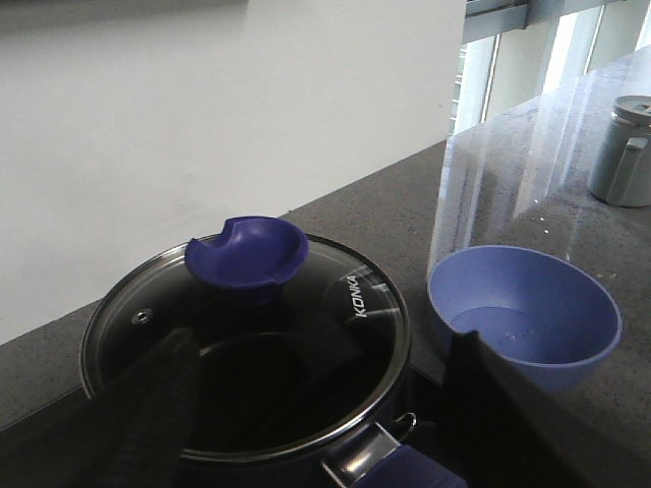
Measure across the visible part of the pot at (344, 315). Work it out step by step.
Physical size ≈ 15.4 cm
Edges: (81, 361), (408, 356)
Size in pixels = √((408 − 81)² + (361 − 356)²) = 327 px
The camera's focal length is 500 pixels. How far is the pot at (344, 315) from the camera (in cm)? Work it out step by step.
Distance from the camera = focal length × physical size ÷ size in pixels = 500 × 15.4 ÷ 327 = 23.5 cm
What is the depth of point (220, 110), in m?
0.509
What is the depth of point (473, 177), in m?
0.722
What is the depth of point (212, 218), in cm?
55.2
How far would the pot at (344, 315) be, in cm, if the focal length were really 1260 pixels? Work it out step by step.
Distance from the camera = focal length × physical size ÷ size in pixels = 1260 × 15.4 ÷ 327 = 59.3 cm
